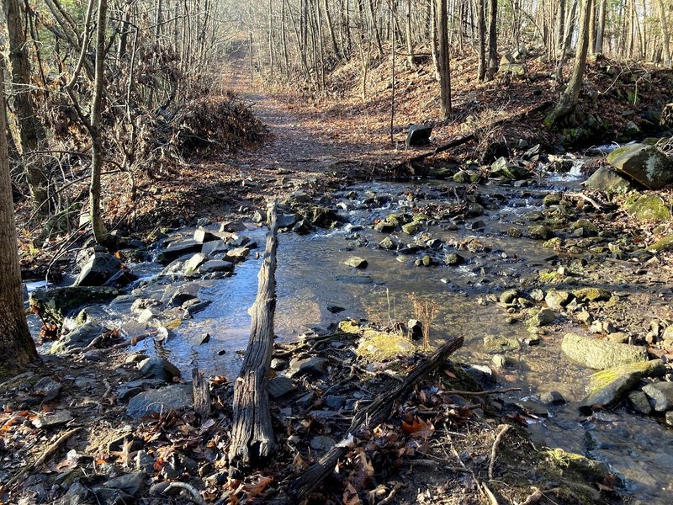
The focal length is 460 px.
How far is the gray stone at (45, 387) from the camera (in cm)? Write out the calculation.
Edge pixels: (42, 399), (59, 382)
Real size ≈ 21.7 cm
Size in the image = √((59 - 42)² + (399 - 382)²) = 24 px
Distance from the camera = focal length · real size / size in the image = 460 · 21.7 / 24 = 415.9 cm
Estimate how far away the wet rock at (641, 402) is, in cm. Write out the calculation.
Edge pixels: (633, 391), (647, 415)
Real size ≈ 27.3 cm
Size in the image = √((647 - 633)² + (415 - 391)²) = 28 px
Distance from the camera = focal length · real size / size in the image = 460 · 27.3 / 28 = 448.5 cm
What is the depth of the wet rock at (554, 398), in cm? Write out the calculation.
Edge pixels: (539, 398), (564, 398)
Real size ≈ 25.7 cm
Size in the image = 564 - 539 = 25 px
Distance from the camera = focal length · real size / size in the image = 460 · 25.7 / 25 = 472.9 cm
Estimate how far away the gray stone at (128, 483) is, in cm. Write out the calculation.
Edge pixels: (104, 486), (146, 475)
Real size ≈ 28.1 cm
Size in the image = √((146 - 104)² + (486 - 475)²) = 43 px
Distance from the camera = focal length · real size / size in the image = 460 · 28.1 / 43 = 300.6 cm
